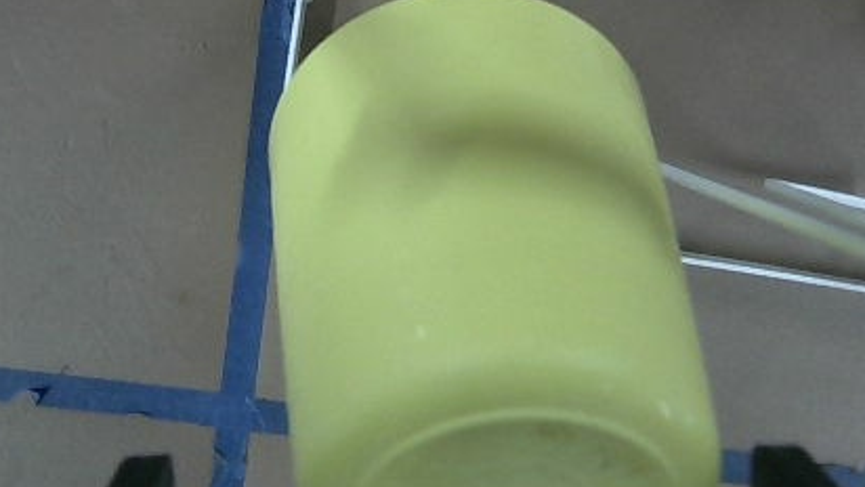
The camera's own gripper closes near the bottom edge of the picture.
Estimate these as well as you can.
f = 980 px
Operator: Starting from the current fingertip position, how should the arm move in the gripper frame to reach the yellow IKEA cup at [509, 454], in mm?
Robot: right 4 millimetres, up 21 millimetres, back 37 millimetres
